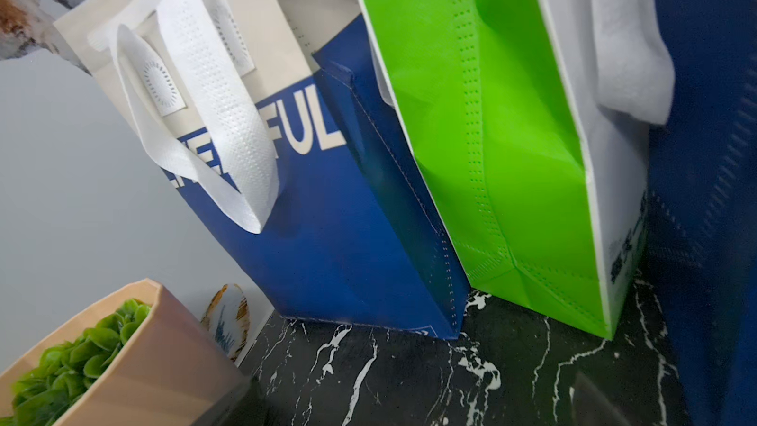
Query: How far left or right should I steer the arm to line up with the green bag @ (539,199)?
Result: right 5.2 cm
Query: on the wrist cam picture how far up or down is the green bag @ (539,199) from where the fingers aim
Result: up 3.0 cm
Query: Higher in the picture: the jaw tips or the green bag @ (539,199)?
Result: the green bag @ (539,199)
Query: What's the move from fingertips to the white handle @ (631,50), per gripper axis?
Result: right 7.2 cm, up 8.5 cm, forward 5.9 cm
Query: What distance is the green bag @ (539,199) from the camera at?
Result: 14.0 cm
